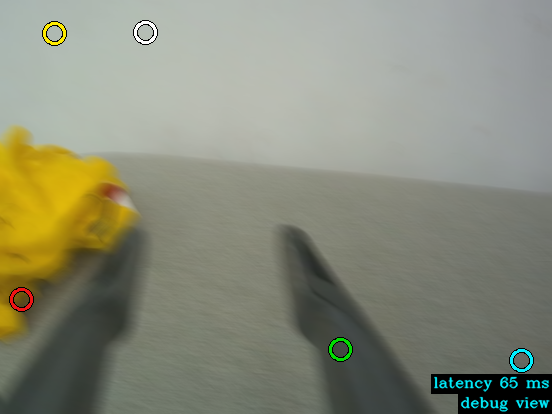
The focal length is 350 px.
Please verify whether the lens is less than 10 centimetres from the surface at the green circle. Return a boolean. true
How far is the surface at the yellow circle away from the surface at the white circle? about 17.2 centimetres
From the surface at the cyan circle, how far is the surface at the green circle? about 25.8 centimetres
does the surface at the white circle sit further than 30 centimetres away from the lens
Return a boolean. true
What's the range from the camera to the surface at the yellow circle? about 53.6 centimetres
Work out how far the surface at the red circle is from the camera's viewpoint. about 25.0 centimetres
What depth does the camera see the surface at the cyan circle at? about 25.9 centimetres
